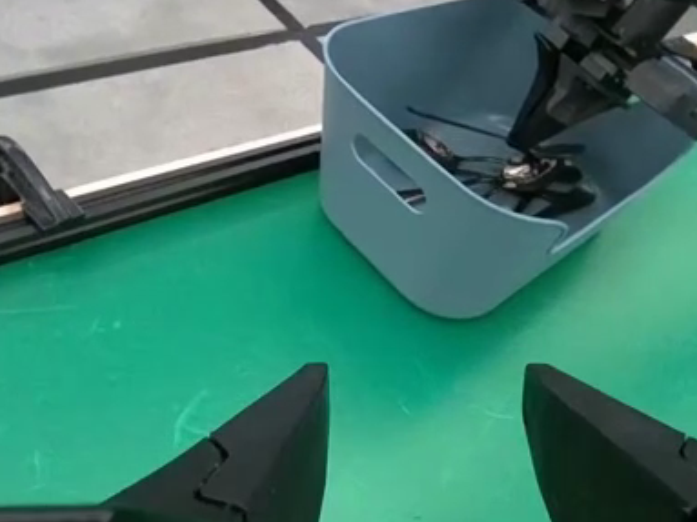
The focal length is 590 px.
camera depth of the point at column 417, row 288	14.3 inches
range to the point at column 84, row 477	10.8 inches
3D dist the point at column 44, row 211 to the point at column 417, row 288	8.7 inches
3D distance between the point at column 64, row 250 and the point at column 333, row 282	6.4 inches
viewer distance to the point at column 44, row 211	13.4 inches
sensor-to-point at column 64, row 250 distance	13.9 inches
